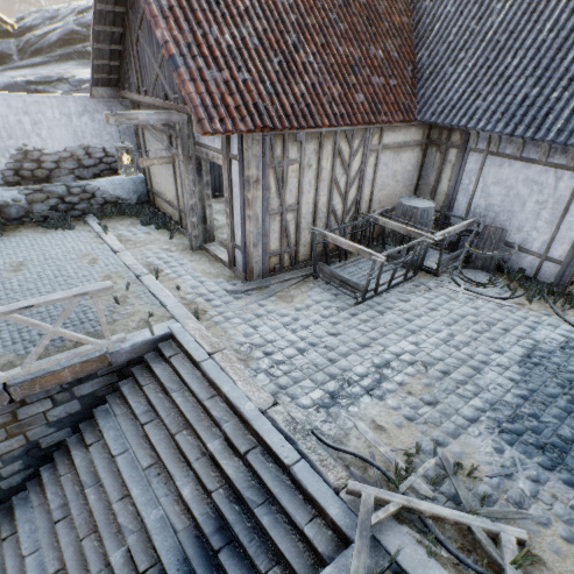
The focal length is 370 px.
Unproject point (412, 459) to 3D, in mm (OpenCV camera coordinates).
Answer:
(1491, 2050, 4206)

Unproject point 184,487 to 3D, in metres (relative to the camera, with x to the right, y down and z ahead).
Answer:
(-1.34, 2.63, 4.67)

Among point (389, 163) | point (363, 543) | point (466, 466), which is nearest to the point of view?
point (363, 543)

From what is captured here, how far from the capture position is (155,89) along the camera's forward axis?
8400mm

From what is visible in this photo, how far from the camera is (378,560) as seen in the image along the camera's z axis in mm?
3343

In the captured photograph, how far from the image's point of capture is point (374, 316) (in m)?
7.06

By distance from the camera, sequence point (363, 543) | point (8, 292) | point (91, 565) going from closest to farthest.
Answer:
point (363, 543) → point (91, 565) → point (8, 292)

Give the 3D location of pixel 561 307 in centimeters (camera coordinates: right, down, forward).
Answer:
(569, 46, 759)

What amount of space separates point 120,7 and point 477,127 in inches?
303

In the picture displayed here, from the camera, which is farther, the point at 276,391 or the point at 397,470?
the point at 276,391

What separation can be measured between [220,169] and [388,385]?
9771mm

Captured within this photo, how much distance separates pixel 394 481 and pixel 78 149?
11253 millimetres

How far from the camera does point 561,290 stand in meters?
7.84

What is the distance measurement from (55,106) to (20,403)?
8.03 metres

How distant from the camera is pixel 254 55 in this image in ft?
22.7

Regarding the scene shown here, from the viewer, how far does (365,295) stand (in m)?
7.25

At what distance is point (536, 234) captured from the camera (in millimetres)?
8211

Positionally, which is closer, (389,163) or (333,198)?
(333,198)

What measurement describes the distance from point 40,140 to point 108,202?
2068 mm

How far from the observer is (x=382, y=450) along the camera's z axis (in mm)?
4404

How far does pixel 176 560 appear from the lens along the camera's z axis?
420 cm

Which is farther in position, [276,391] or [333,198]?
[333,198]

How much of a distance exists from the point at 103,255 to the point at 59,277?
1201mm
